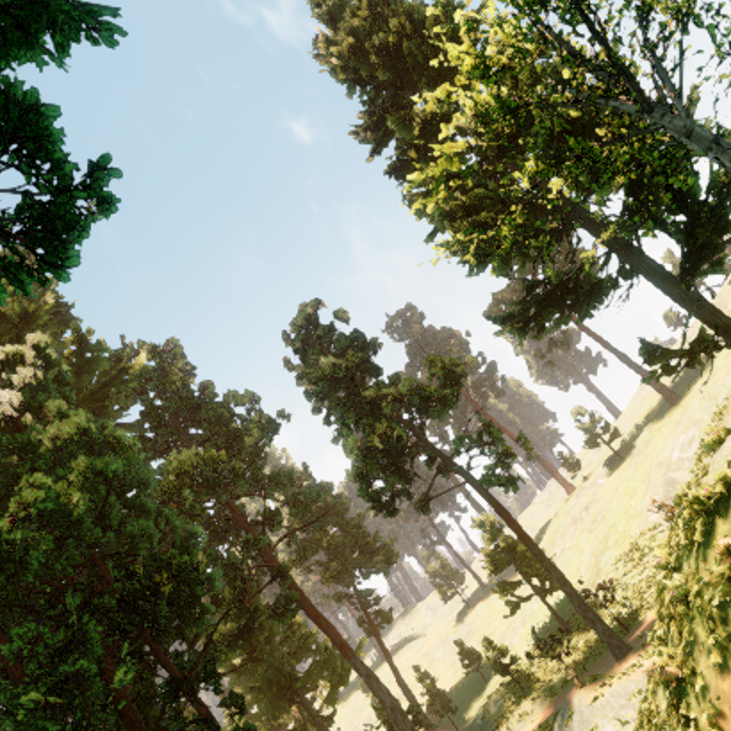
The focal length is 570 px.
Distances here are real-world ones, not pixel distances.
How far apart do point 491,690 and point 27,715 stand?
30023 millimetres

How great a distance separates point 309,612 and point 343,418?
11739 millimetres

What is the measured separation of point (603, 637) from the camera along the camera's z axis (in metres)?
24.3

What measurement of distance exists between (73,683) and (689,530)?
19.2 m

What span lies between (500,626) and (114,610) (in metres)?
40.4

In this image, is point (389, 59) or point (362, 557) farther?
point (362, 557)

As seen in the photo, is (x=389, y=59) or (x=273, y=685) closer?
(x=389, y=59)

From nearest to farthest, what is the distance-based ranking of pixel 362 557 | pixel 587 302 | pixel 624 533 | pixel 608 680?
1. pixel 608 680
2. pixel 587 302
3. pixel 624 533
4. pixel 362 557

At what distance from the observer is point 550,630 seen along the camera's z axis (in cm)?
3554

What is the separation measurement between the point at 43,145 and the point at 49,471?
696 inches

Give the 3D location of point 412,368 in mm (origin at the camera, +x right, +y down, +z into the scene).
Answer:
(5592, 912, 70345)

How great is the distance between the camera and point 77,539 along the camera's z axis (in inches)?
847

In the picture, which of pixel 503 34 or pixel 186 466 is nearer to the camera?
pixel 503 34

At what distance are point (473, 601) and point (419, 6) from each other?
63.9m

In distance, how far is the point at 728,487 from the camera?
10471 mm

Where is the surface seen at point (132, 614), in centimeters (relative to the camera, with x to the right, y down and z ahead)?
(-863, 927, 1967)

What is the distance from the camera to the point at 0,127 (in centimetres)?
899

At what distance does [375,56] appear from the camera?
28.2 meters

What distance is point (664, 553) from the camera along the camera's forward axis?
1227 centimetres

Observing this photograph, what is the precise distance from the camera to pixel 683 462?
3491 cm

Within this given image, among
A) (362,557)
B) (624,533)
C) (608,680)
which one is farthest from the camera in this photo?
(362,557)

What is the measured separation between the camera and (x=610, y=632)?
2432cm

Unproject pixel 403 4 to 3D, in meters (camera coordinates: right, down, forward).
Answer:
(1.58, -15.46, 27.69)
